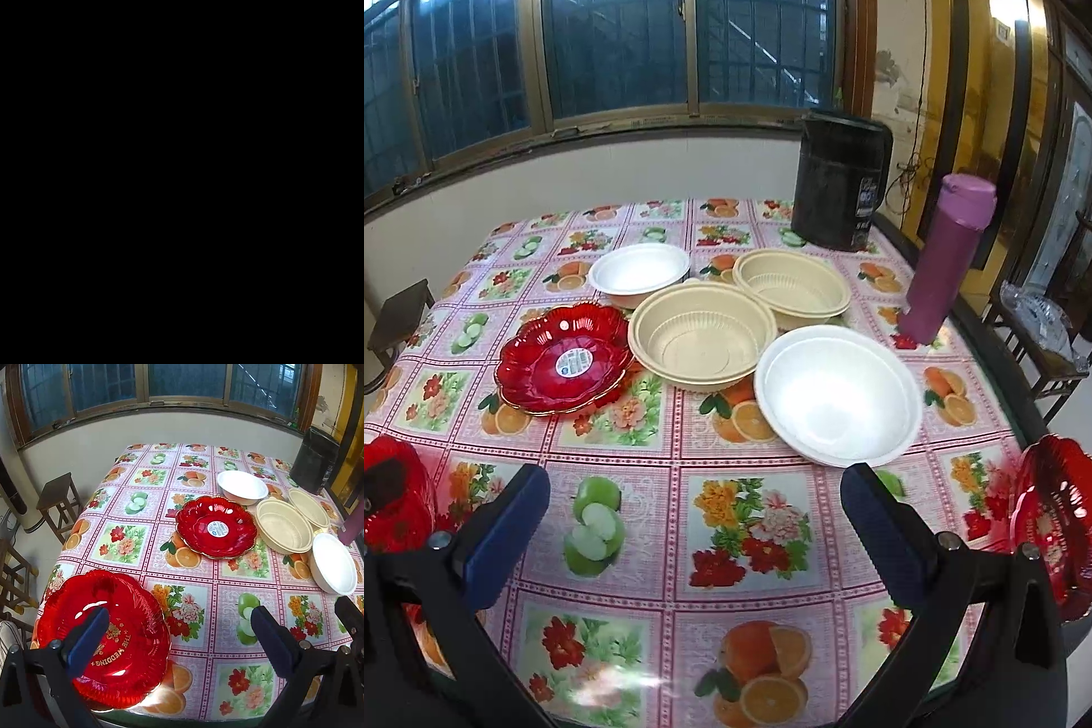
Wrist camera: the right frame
1. Say which is more distant from the camera: the purple bottle at [946, 258] or the black container at [841, 178].
the black container
2. Is pixel [862, 122] nearer to the camera than pixel [749, 117], or the other way round?
pixel [862, 122]
3. Quick check: how far is the fruit-and-flower cloth at [654, 448] from the black container at [841, 178] (mm)?
476 millimetres
